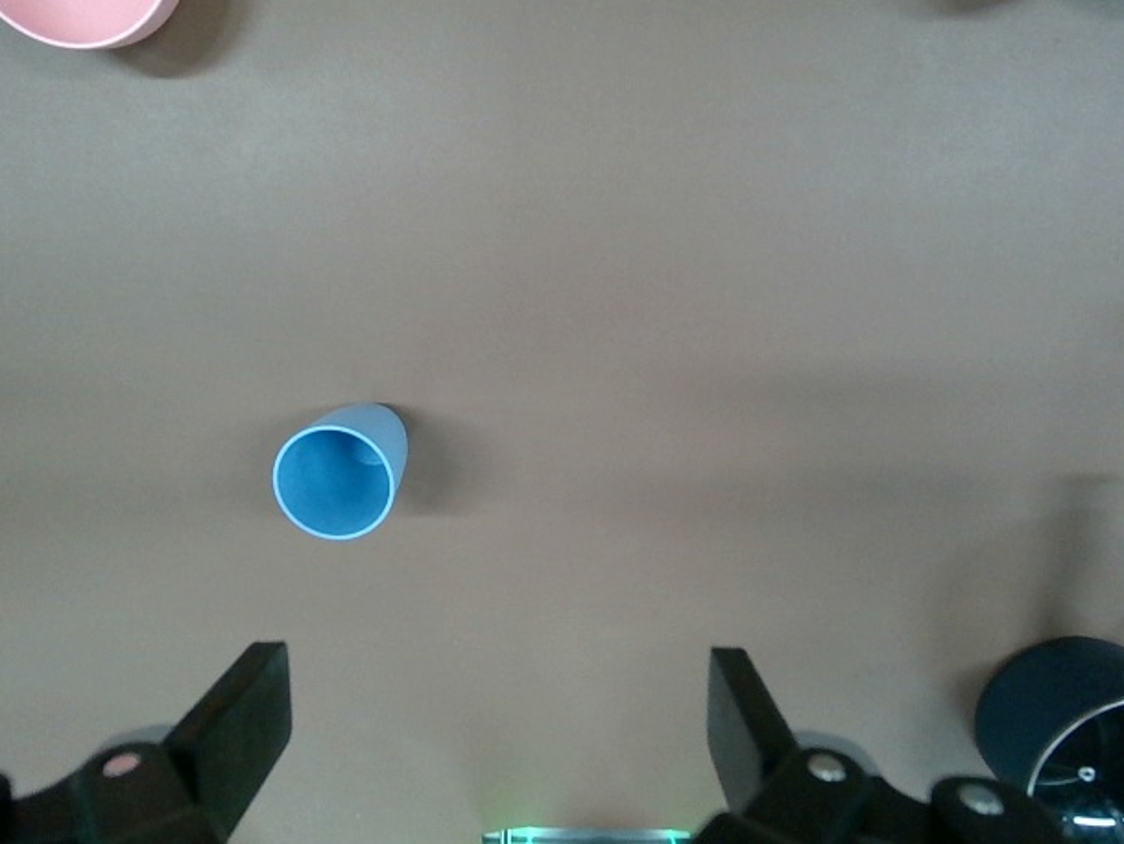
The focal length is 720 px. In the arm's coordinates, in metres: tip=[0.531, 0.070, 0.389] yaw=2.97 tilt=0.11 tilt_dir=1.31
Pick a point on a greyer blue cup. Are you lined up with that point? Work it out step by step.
Greyer blue cup: at (336, 473)
Where the gripper would land: (538, 365)
Gap right in the picture ≈ -0.151 m
Gap up in the picture ≈ -0.075 m
Picture right, in the arm's axes = (cos(yaw), sin(yaw)) = (cos(2.97), sin(2.97)) = (-0.985, 0.171)
Picture up, in the arm's axes = (-sin(yaw), cos(yaw)) = (-0.171, -0.985)
Move = gap right × picture right + gap up × picture up = -0.151 × (-0.985, 0.171) + (-0.075) × (-0.171, -0.985) = (0.162, 0.048) m
New position = tip + move = (0.531, 0.070) + (0.162, 0.048) = (0.693, 0.118) m
Distance to move = √(0.162² + 0.048²) = 0.169 m
Lined up (within 0.02 m)? 0.169 ≥ 0.02, so no
